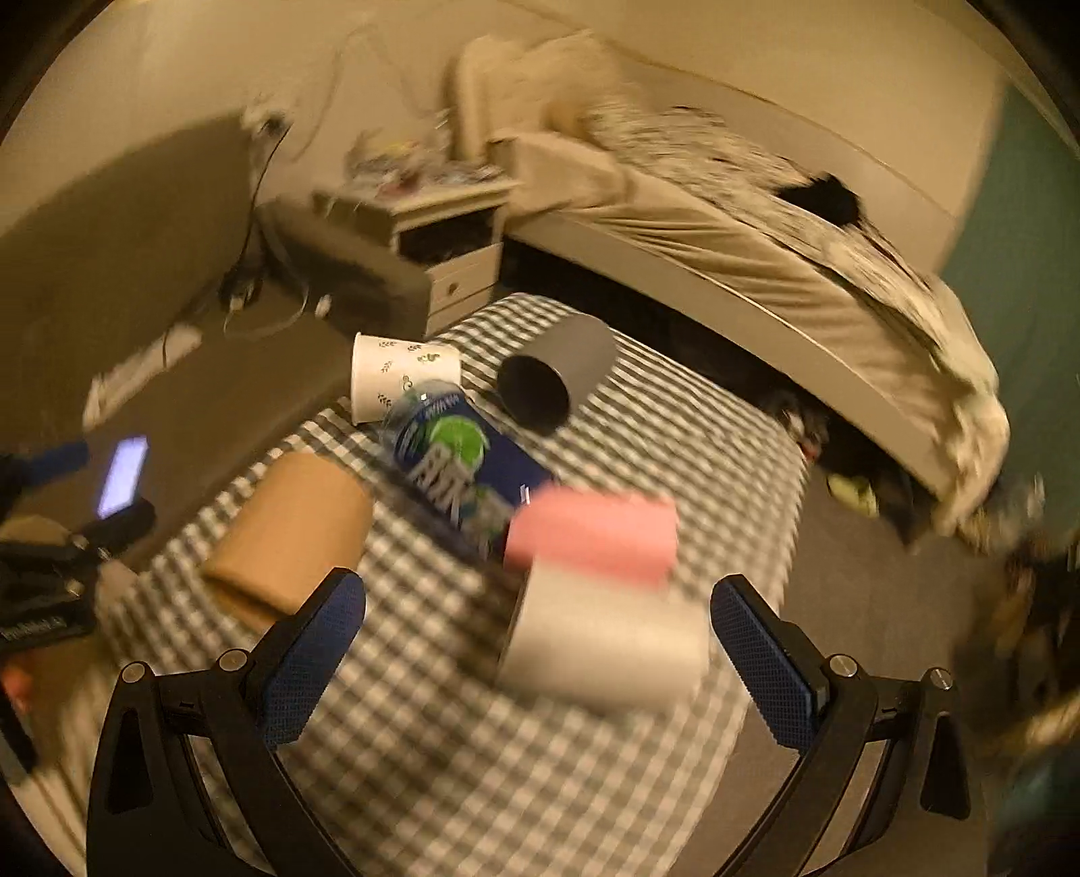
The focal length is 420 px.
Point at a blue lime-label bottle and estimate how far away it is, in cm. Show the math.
Position in the image: (451, 455)
Edges: (428, 500), (495, 428)
Apparent span = sqrt((495 - 428)**2 + (500 - 428)**2) = 98 px
Actual span ~ 5.9 cm
Depth = focal length * actual span / apparent span = 420 * 5.9 / 98 = 25.3 cm
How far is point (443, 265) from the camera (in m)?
1.08
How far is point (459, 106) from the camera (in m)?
0.97
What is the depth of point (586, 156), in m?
1.02
